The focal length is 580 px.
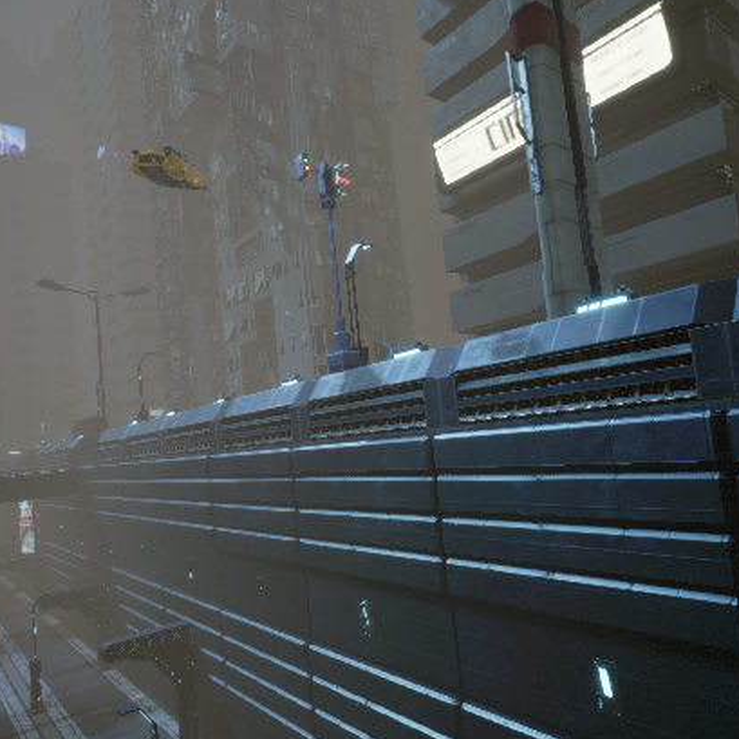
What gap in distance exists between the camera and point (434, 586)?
1336 centimetres

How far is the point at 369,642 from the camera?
1539 cm

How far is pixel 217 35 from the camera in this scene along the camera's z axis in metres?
46.0

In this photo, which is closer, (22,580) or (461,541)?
(461,541)

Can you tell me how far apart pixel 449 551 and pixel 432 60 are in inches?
993

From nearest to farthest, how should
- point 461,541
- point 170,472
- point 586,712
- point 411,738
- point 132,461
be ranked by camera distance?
1. point 586,712
2. point 461,541
3. point 411,738
4. point 170,472
5. point 132,461

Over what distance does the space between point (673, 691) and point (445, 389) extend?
23.3 feet

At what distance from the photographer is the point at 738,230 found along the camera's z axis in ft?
63.9

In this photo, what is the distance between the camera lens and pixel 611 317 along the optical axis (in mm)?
11276

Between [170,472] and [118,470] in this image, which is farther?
[118,470]

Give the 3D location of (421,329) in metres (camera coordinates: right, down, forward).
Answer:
(6.62, -5.03, 76.95)

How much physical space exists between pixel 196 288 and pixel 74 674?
35.7 meters

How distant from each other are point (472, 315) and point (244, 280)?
2715 cm

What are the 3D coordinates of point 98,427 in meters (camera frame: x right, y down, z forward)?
(-21.29, 4.59, 43.64)

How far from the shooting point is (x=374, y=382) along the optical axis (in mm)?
15909

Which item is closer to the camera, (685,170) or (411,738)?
(411,738)

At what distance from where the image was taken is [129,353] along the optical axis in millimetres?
71620

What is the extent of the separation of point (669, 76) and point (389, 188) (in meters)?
32.8

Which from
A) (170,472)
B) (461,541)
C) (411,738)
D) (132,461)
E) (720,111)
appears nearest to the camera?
(461,541)

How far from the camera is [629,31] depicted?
21366 millimetres

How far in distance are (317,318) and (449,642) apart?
103ft

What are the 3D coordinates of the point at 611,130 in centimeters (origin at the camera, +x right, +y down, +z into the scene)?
(940, -929, 2394)

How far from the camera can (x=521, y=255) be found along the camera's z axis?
2704cm
